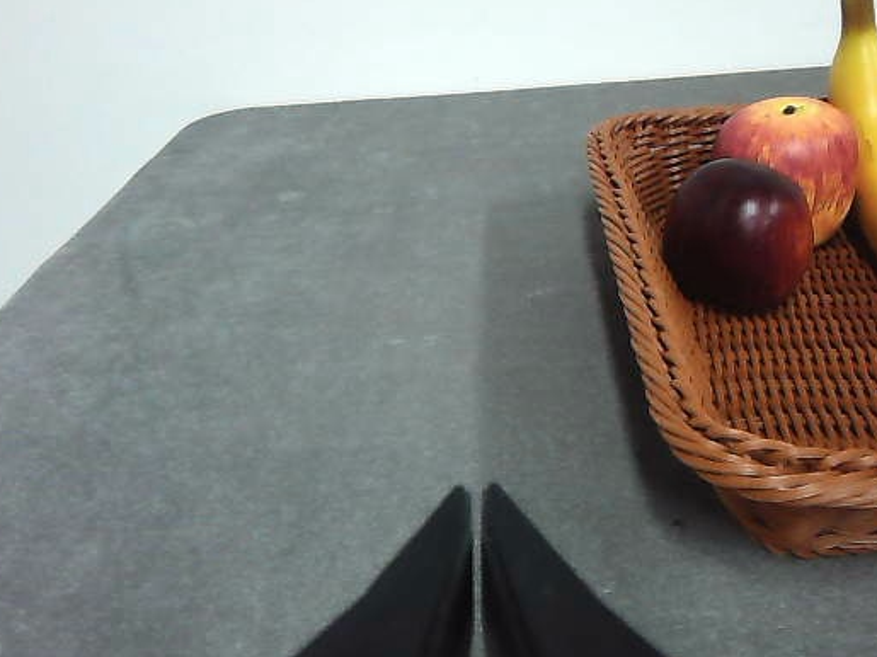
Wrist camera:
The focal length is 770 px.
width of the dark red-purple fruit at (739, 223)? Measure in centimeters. 6.1 cm.
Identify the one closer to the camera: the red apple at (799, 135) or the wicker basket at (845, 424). The wicker basket.
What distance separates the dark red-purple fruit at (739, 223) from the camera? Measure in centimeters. 32.1 cm.
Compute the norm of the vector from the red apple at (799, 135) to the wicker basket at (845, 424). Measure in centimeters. 14.6 cm.
